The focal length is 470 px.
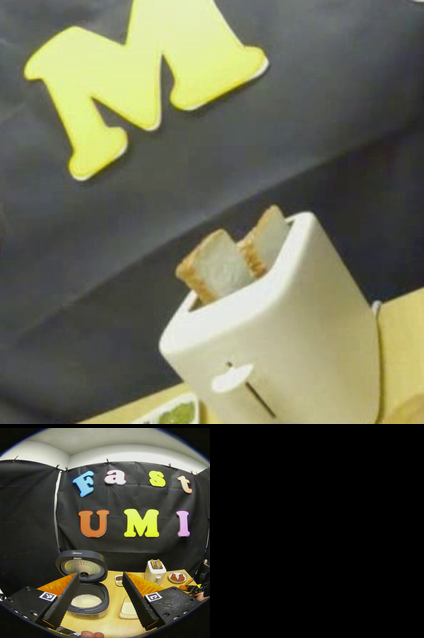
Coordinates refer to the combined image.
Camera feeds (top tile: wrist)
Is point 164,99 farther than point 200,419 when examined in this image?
Yes

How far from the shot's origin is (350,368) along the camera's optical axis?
322 millimetres

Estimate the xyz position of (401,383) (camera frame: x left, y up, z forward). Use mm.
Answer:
(-164, -171, 352)

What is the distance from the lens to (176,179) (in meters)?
0.704

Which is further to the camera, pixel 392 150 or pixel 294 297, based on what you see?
pixel 392 150

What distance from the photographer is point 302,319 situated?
0.311m

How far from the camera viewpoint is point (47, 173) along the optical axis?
0.779m

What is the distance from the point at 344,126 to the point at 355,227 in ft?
0.540

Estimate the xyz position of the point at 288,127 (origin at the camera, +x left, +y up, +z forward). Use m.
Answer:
(-0.099, 0.135, 0.633)

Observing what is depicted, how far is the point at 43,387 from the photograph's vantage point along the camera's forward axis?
874mm

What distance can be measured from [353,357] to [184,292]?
428 mm

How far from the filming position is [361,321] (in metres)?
0.405

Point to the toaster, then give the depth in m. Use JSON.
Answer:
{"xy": [280, 356], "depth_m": 0.303}

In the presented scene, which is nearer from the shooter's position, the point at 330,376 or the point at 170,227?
the point at 330,376

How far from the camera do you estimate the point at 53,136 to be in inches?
30.20

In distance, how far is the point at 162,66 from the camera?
688 mm

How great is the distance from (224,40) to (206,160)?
0.677 feet

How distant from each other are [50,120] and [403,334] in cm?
68.4
